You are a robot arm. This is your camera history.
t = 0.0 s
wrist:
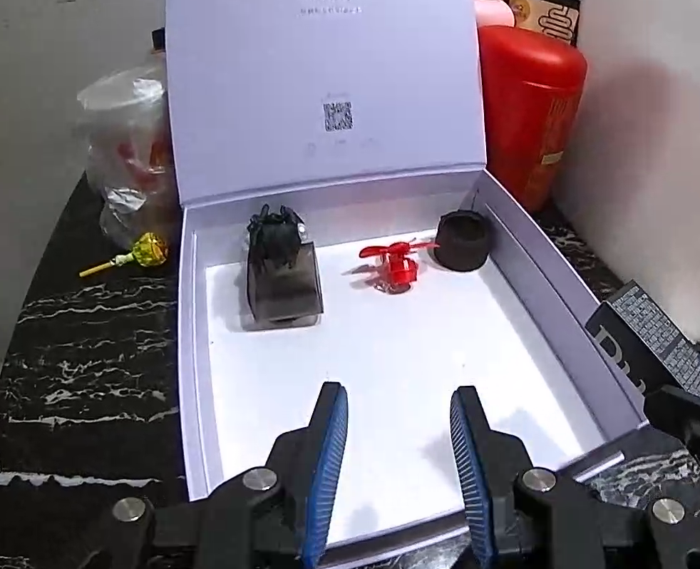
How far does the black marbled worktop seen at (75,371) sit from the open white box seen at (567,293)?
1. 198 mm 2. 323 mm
2
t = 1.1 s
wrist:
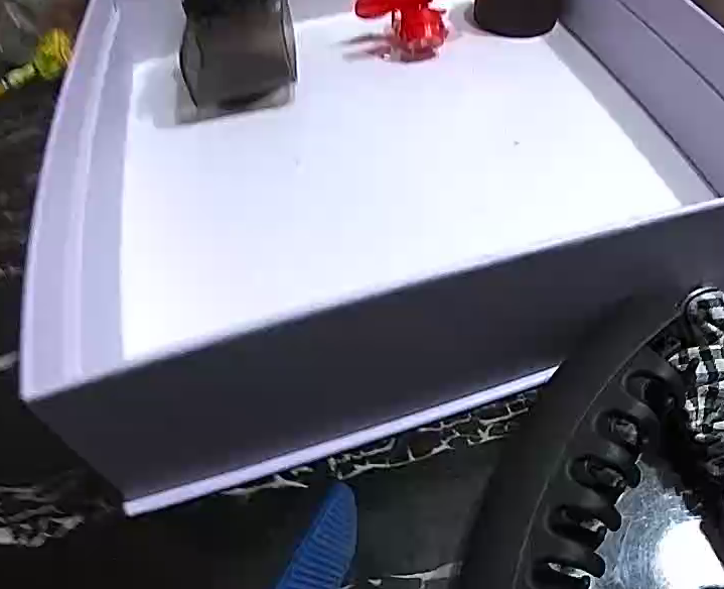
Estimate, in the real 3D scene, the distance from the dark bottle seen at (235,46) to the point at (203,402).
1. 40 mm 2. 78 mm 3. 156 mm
3
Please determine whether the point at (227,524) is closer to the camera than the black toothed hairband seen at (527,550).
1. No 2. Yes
1
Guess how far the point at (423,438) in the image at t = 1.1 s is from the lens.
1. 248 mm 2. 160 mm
2
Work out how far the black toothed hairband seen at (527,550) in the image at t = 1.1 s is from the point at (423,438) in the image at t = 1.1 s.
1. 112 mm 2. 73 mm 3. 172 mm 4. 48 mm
4
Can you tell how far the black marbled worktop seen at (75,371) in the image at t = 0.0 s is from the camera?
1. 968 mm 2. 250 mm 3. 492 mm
2
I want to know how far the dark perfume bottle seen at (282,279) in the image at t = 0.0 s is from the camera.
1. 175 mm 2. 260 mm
2
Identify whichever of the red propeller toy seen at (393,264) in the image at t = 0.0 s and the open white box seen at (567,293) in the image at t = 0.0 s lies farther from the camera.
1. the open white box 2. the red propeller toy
2
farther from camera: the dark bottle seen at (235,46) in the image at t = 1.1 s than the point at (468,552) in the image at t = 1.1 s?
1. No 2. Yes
2
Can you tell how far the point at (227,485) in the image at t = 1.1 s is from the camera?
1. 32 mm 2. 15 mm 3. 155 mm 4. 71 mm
3
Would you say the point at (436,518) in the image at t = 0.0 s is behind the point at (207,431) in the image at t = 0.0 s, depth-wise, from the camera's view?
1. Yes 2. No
2
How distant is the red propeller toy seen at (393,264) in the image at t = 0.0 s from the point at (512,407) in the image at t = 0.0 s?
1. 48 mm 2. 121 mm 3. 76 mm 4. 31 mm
2
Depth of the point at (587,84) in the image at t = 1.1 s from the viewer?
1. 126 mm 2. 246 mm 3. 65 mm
2
